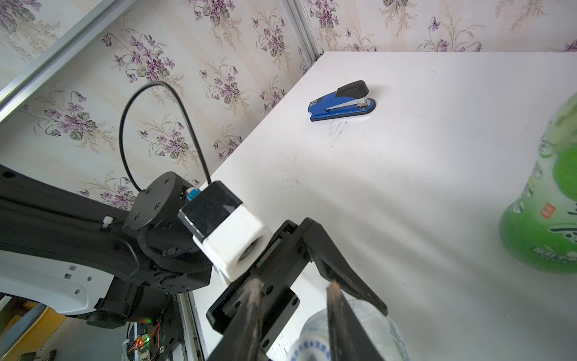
Question: Suppose scene points in front of the lens get negative z values. Which object's z is the minimum of the two, the green bottle @ (526, 238) or the blue stapler?
[A] the green bottle
[B] the blue stapler
Answer: [B]

Question: Seen from the camera, to align the gripper with the blue stapler, should I move the blue stapler left or right?
[A] left
[B] right
Answer: [A]

Question: If the photo were mistakenly rotated 180 degrees and then flipped left-to-right, which side of centre would the green bottle @ (526, 238) be on, right or left?
[A] left
[B] right
Answer: [B]

Question: Making a collage where they overlap and the real depth order is kept, which of the green bottle @ (526, 238) or the blue stapler goes in front?
[A] the blue stapler
[B] the green bottle
Answer: [B]

Question: If a laser pointer's dot moved from the green bottle @ (526, 238) to the blue stapler on a screen displaying this picture, would it travel left or right?
[A] right
[B] left
Answer: [B]

